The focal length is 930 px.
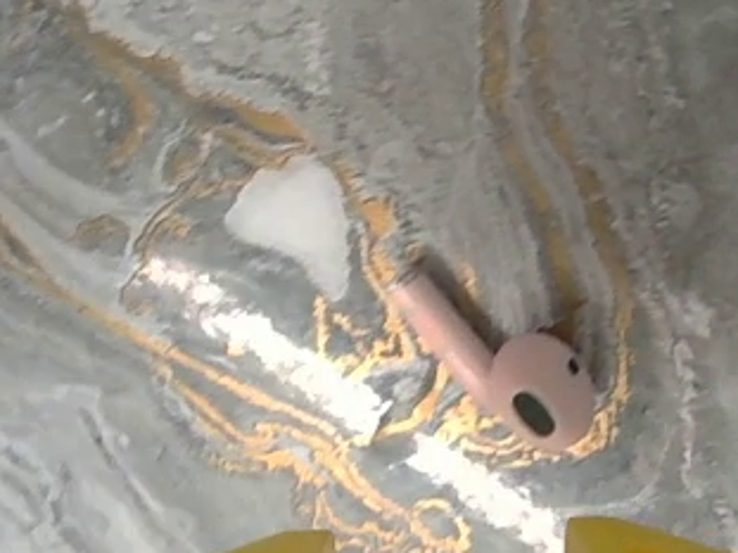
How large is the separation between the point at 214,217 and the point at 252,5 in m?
0.03

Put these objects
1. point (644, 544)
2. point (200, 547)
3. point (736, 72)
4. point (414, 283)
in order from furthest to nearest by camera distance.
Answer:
point (200, 547) → point (414, 283) → point (736, 72) → point (644, 544)

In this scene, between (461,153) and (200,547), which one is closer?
(461,153)

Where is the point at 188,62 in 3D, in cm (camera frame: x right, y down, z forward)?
(-2.6, -3.1, 13.6)

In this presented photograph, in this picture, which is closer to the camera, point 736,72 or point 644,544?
point 644,544

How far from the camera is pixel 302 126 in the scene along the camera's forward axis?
13.3cm

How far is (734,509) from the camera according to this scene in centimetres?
12.6

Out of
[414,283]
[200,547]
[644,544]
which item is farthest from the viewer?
[200,547]

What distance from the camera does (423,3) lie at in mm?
122

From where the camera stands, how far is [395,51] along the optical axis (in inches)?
4.92

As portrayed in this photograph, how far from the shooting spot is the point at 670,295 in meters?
0.12

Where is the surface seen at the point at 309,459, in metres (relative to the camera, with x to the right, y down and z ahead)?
(-0.009, 0.028, 0.148)

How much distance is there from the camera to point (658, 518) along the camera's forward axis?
0.427 ft

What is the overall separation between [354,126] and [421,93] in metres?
0.01

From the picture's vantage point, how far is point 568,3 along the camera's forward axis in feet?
0.38

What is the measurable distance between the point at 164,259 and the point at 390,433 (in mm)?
44

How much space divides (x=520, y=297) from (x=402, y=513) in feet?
0.13

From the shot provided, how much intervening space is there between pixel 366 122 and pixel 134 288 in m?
0.05

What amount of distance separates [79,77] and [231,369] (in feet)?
0.17

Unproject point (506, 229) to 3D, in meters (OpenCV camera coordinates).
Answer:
(0.019, -0.007, 0.126)

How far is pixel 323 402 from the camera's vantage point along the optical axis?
0.473 ft

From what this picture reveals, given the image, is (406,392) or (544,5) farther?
(406,392)

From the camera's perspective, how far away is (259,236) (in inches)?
5.51
